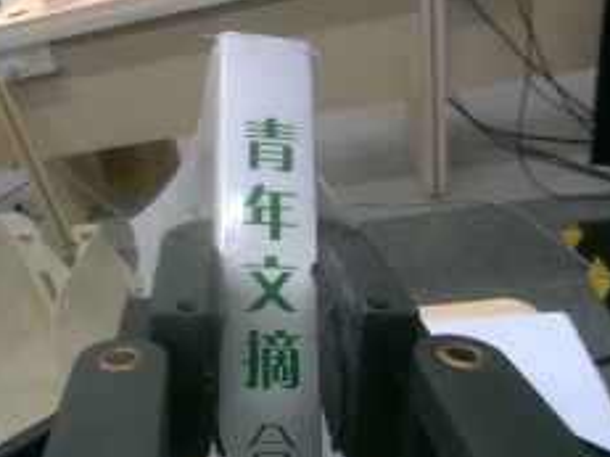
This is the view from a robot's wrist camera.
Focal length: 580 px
Which sits further from the lens, the surface at (455, 165) or the surface at (93, 291)?
A. the surface at (93, 291)
B. the surface at (455, 165)
B. the surface at (455, 165)
With the surface at (347, 384) as zero, what's the depth of the surface at (518, 56)?
A. 1.48 m
B. 0.82 m
C. 4.78 m
D. 2.66 m
A. 1.48 m
Tell me the distance between the camera and the surface at (563, 257).
A. 1.04 m
B. 0.72 m
C. 1.51 m
C. 1.51 m
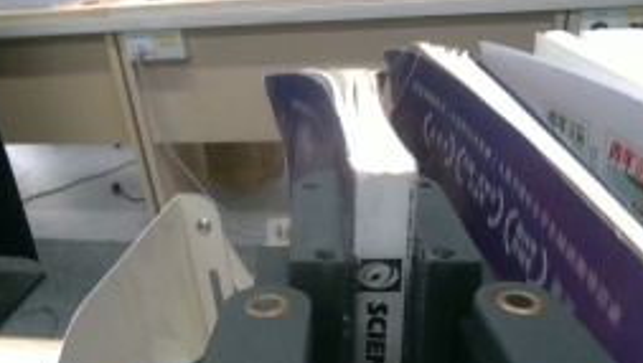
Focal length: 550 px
Which sits further from the lens, the surface at (631, 57) or the surface at (219, 250)?
A. the surface at (631, 57)
B. the surface at (219, 250)
B. the surface at (219, 250)
With the surface at (555, 52) as zero, what's the depth of the surface at (105, 110)?
A. 0.50 m
B. 1.44 m
C. 1.01 m
D. 0.71 m
B. 1.44 m
Tell me the distance between the camera and the surface at (278, 8).
A. 0.68 m
B. 1.43 m
B. 1.43 m
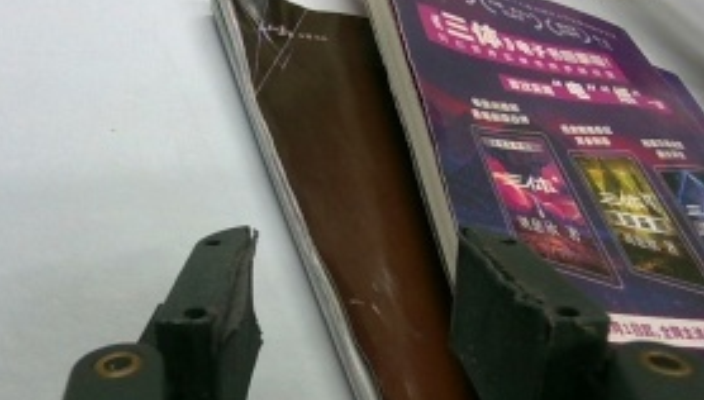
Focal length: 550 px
Which sits further from the lens, the surface at (459, 188) or the surface at (132, 213)?
A. the surface at (132, 213)
B. the surface at (459, 188)
B. the surface at (459, 188)
With the surface at (459, 216) as zero, what's the depth of the surface at (115, 8)?
A. 0.03 m
B. 0.07 m
A. 0.03 m
Tell me the distance between the camera and the surface at (239, 175).
A. 0.18 m
B. 0.12 m
A. 0.18 m
